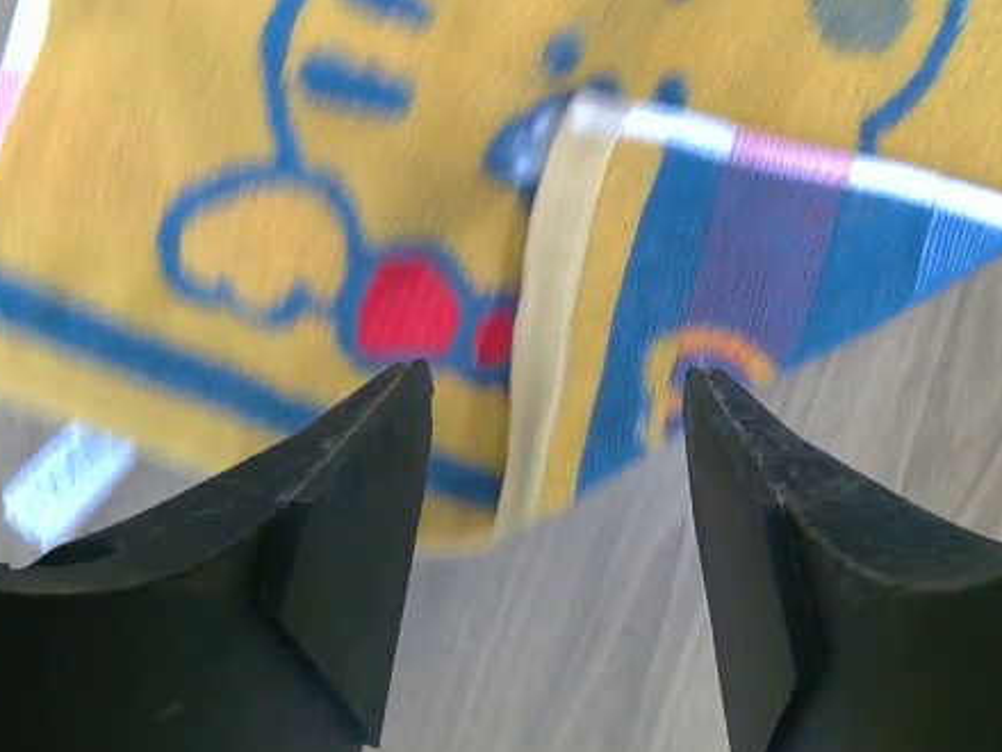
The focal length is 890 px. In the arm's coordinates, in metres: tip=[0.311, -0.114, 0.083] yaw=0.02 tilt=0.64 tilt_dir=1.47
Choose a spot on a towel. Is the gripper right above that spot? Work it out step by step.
Towel: at (568, 64)
Where the gripper would land: (543, 277)
Offset right in the picture ≈ 0.007 m
Offset up in the picture ≈ 0.051 m
Picture right, in the arm's axes = (cos(yaw), sin(yaw)) = (cos(0.02), sin(0.02)) = (1.000, 0.020)
Picture up, in the arm's axes = (-sin(yaw), cos(yaw)) = (-0.020, 1.000)
Move = offset right × picture right + offset up × picture up = 0.007 × (1.000, 0.020) + 0.051 × (-0.020, 1.000) = (0.006, 0.051) m
New position = tip + move = (0.311, -0.114) + (0.006, 0.051) = (0.317, -0.063) m
Distance to move = √(0.006² + 0.051²) = 0.051 m
Lined up (within 0.02 m)? 0.051 ≥ 0.02, so no
